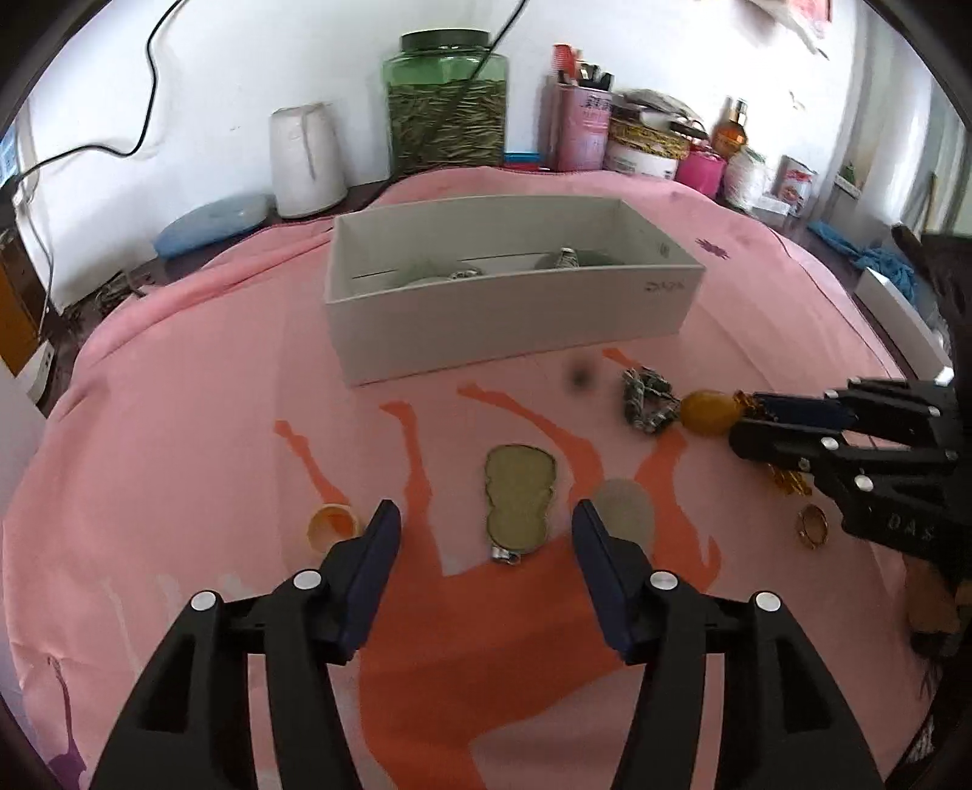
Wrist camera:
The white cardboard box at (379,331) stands 44 millimeters high.
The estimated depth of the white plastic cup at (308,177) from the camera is 266 millimeters.
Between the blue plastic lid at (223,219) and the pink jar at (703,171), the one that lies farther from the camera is the pink jar.
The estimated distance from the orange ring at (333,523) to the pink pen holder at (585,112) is 433 millimeters.
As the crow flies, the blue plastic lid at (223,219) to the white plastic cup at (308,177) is 107 millimeters.
